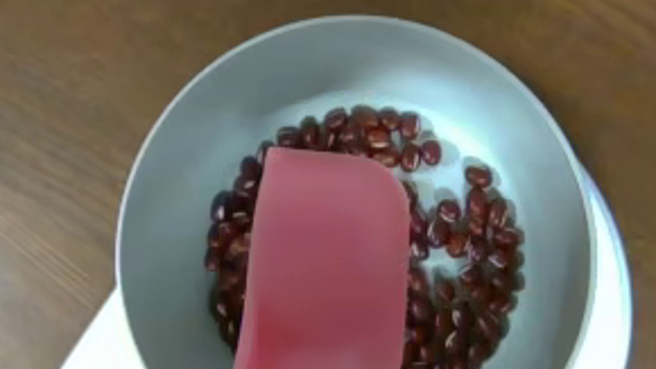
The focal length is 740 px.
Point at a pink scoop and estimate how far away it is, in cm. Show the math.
Position in the image: (322, 338)
Edges: (250, 274), (405, 290)
Apparent size = sqrt((405 - 250)**2 + (290 - 274)**2) = 156 px
Real size ~ 2.4 cm
Distance from the camera = focal length * real size / apparent size = 740 * 2.4 / 156 = 11.4 cm
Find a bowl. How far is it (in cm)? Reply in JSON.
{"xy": [331, 62], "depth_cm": 20.5}
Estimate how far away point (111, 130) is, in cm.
30.4
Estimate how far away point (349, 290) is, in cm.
10.9
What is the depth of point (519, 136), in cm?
18.7
